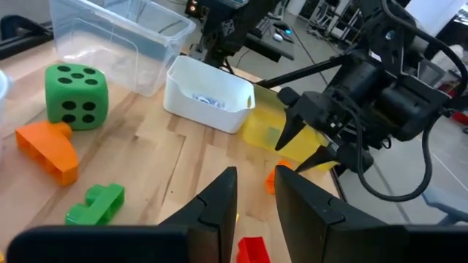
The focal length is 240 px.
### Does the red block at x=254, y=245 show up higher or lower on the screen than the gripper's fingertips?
In the picture, the red block at x=254, y=245 appears lower than the gripper's fingertips.

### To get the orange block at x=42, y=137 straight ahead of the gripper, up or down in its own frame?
Shift down.

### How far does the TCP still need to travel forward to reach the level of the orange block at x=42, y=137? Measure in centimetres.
Roughly 19.5 centimetres ahead of the tips.

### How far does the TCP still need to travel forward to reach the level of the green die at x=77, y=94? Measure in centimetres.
Roughly 24.2 centimetres ahead of the tips.

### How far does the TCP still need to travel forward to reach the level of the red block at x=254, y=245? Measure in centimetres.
Roughly 14.8 centimetres ahead of the tips.

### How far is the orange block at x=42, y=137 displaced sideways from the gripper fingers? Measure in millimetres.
About 269 millimetres to the left, I think.

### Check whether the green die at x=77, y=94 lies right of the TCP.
nope

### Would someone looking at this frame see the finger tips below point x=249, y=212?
Nope.

